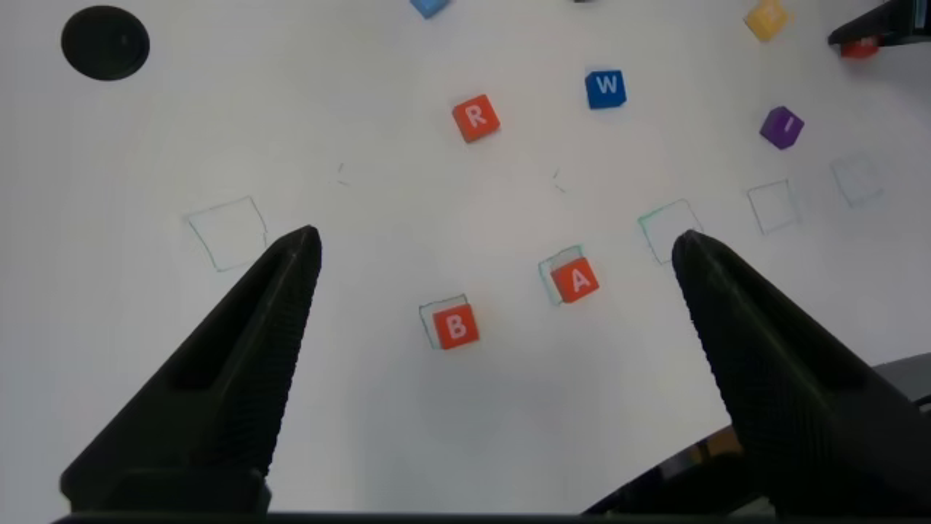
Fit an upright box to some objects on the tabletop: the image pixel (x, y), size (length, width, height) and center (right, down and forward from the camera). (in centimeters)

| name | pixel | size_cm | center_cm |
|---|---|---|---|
| blue letter block | [604, 89] | [3.2, 3.1, 1.7] | [12.5, -15.5, 42.7] |
| purple letter block | [781, 127] | [3.4, 3.4, 1.6] | [31.1, -13.2, 46.8] |

